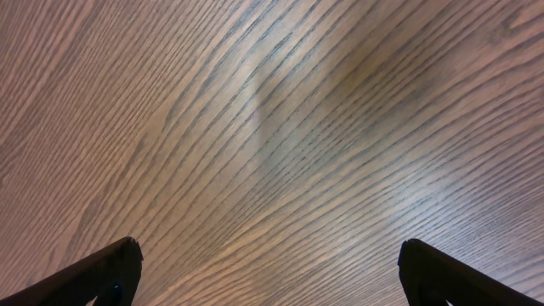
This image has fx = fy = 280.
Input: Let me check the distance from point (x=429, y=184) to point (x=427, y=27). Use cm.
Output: 11 centimeters
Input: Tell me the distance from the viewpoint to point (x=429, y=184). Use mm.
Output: 206 millimeters
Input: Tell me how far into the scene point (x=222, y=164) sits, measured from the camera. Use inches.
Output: 9 inches
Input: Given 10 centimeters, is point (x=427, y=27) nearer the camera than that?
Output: no
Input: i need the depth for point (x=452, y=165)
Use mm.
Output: 198 millimeters
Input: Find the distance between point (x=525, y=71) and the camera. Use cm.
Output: 17 centimeters
